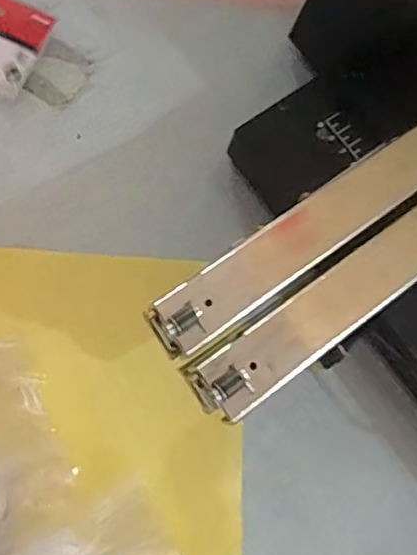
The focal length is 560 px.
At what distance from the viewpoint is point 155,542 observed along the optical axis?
0.33m

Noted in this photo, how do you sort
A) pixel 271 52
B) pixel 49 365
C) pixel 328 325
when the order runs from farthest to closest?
1. pixel 271 52
2. pixel 49 365
3. pixel 328 325

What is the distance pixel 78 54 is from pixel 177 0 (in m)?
0.09

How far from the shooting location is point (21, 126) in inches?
13.83

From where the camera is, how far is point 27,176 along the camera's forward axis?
35.2 centimetres

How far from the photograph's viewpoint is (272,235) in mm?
255

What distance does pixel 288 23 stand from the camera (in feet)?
1.24

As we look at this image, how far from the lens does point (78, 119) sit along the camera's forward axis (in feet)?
1.18

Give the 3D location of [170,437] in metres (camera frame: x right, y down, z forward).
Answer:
(-0.023, 0.085, 0.334)

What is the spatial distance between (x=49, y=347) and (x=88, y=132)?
14.0cm

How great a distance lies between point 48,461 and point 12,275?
108mm

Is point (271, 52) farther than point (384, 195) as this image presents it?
Yes

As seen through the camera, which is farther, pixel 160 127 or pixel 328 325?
pixel 160 127

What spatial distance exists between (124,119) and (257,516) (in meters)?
0.25

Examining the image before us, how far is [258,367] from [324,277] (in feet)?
0.16

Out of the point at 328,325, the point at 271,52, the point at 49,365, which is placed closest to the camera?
the point at 328,325

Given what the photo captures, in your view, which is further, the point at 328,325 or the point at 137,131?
the point at 137,131

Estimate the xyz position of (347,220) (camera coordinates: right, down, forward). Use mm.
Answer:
(62, -28, 264)

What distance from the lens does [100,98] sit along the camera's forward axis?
0.37 m

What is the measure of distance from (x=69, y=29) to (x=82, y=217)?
13.6 centimetres

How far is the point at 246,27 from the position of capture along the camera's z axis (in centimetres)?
37.9

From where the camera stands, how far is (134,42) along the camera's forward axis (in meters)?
0.38

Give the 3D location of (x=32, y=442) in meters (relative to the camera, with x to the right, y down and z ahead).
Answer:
(-0.091, 0.081, 0.300)
